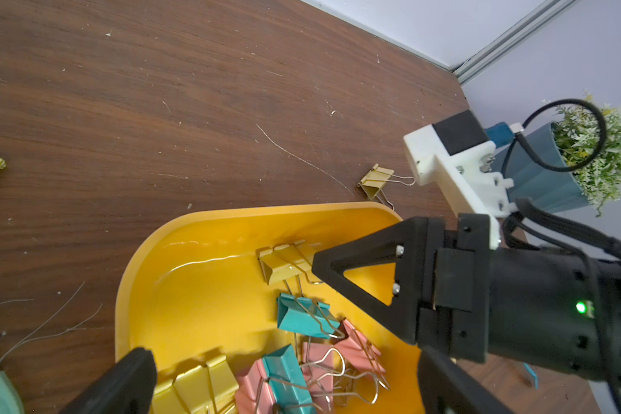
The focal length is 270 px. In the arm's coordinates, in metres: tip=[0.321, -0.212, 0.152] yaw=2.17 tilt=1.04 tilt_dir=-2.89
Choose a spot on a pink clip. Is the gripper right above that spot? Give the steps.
Pink clip: at (248, 379)
Where the gripper would land: (192, 350)
Offset right in the picture ≈ 0.036 m
Offset up in the picture ≈ -0.017 m
Picture right, in the arm's axes = (cos(yaw), sin(yaw)) = (cos(2.17), sin(2.17)) = (-0.564, 0.826)
Picture up, in the arm's axes = (-sin(yaw), cos(yaw)) = (-0.826, -0.564)
Move = offset right * picture right + offset up * picture up = 0.036 * (-0.564, 0.826) + (-0.017) * (-0.826, -0.564) = (-0.006, 0.039) m
New position = tip + move = (0.321, -0.212) + (-0.006, 0.039) = (0.315, -0.173) m
Length of the move = sqrt((-0.006)^2 + 0.039^2) = 0.039 m
Lined up (within 0.02 m)? 0.039 >= 0.02, so no
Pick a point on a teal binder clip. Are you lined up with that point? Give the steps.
Teal binder clip: at (305, 316)
Where the gripper would land: (192, 350)
Offset right in the picture ≈ 0.084 m
Offset up in the picture ≈ 0.022 m
Picture right, in the arm's axes = (cos(yaw), sin(yaw)) = (cos(2.17), sin(2.17)) = (-0.564, 0.826)
Picture up, in the arm's axes = (-sin(yaw), cos(yaw)) = (-0.826, -0.564)
Move = offset right * picture right + offset up * picture up = 0.084 * (-0.564, 0.826) + 0.022 * (-0.826, -0.564) = (-0.066, 0.057) m
New position = tip + move = (0.321, -0.212) + (-0.066, 0.057) = (0.255, -0.155) m
Length of the move = sqrt((-0.066)^2 + 0.057^2) = 0.087 m
Lined up (within 0.02 m)? 0.087 >= 0.02, so no
